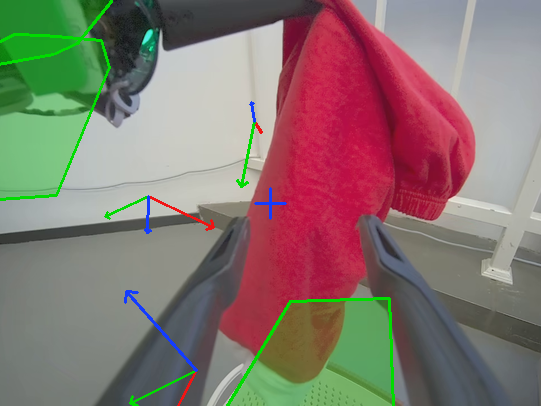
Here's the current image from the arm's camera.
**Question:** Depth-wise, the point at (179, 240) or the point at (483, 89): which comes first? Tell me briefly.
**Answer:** the point at (483, 89)

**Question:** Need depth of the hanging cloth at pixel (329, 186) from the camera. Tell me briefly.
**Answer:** 6.2 in from the camera.

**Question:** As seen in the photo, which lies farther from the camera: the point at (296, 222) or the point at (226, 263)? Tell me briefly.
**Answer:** The point at (296, 222) is farther.

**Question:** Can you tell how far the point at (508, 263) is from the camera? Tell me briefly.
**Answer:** Depth: 25.4 in.

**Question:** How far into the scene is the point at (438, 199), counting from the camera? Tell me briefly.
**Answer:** 6.9 in.

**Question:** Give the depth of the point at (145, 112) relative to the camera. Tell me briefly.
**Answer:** The depth is 37.6 in.

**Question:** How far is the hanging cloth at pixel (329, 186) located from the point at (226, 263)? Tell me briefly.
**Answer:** Somewhere around 3.6 in.

